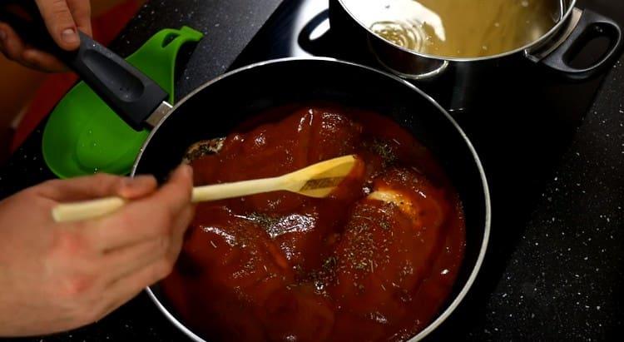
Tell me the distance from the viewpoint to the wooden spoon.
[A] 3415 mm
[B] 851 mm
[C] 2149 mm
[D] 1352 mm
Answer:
[B] 851 mm
